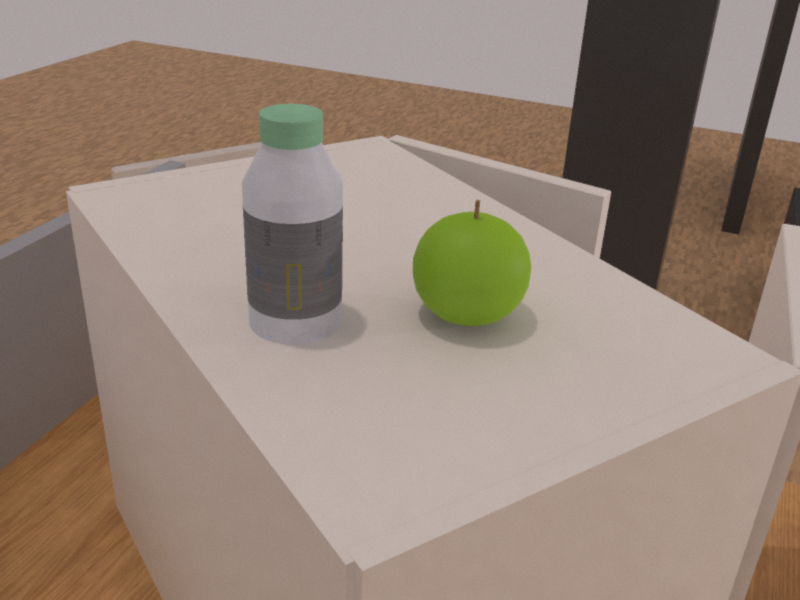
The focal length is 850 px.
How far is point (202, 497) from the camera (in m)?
0.47
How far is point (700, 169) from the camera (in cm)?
423.8
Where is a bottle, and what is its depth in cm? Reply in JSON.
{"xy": [293, 229], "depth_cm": 40.6}
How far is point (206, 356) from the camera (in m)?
0.42
